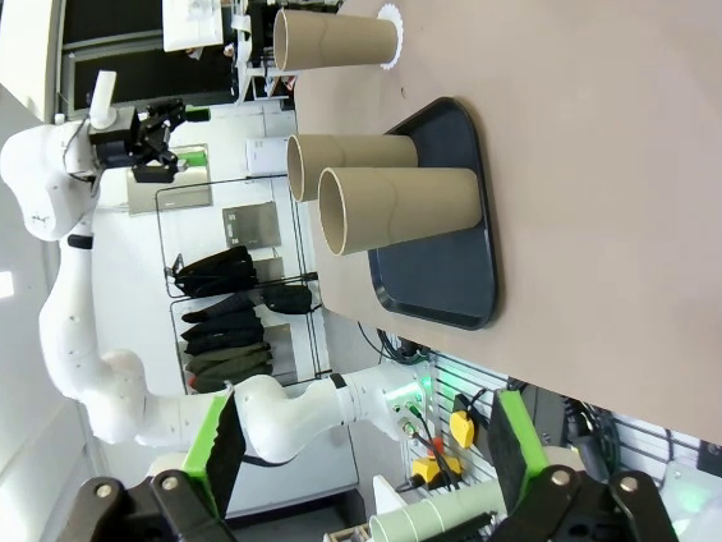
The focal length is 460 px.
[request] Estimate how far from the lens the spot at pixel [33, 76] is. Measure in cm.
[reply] 304.8 cm
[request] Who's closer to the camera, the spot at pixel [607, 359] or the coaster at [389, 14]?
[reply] the spot at pixel [607, 359]
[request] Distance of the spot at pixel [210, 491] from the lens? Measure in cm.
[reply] 10.1 cm
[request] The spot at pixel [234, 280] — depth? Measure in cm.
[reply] 395.9 cm
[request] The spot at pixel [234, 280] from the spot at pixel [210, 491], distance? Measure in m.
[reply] 4.003 m
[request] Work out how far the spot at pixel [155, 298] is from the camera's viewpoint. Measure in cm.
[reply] 392.2 cm
